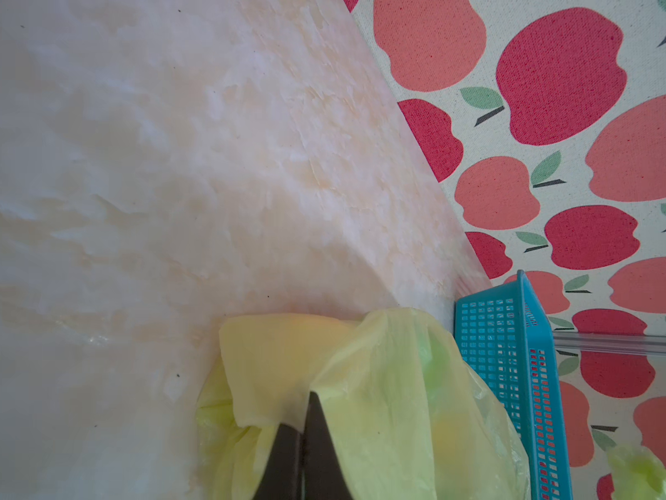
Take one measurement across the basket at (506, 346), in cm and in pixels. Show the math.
True size ≈ 31.4 cm
Edges: (482, 290), (569, 472)
Size in the image = √((569 − 482)² + (472 − 290)²) = 202 px
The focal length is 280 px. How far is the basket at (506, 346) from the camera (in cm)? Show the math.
Depth = focal length × true size ÷ size in the image = 280 × 31.4 ÷ 202 = 43.5 cm
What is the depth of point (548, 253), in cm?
62.7
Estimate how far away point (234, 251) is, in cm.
21.2
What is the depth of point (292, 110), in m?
0.280
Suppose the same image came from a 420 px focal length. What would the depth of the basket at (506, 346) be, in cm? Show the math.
Depth = focal length × true size ÷ size in the image = 420 × 31.4 ÷ 202 = 65.3 cm
